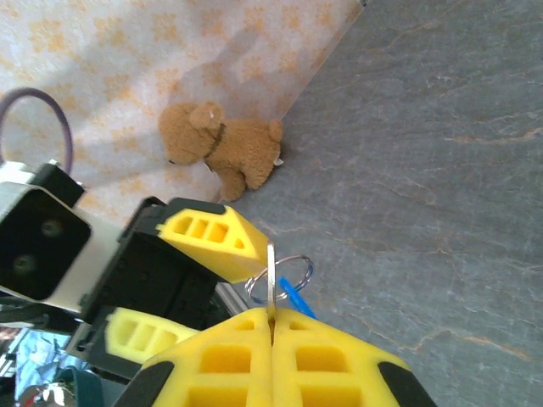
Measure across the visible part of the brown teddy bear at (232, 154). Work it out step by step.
Physical span: about 21.8 cm
Opposite edges: (160, 135), (273, 165)
Span in pixels = sqrt((273 - 160)^2 + (165 - 135)^2) = 117 px
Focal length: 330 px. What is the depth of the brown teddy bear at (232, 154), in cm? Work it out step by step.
Depth = focal length * physical span / span in pixels = 330 * 21.8 / 117 = 61.5 cm
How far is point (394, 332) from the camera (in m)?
0.40
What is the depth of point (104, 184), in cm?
65.8
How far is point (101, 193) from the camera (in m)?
0.66
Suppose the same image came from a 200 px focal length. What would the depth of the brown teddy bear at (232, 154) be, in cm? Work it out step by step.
Depth = focal length * physical span / span in pixels = 200 * 21.8 / 117 = 37.3 cm
